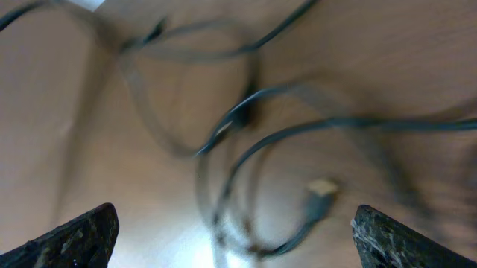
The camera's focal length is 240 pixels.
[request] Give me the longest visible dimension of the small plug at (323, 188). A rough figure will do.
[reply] 3 centimeters
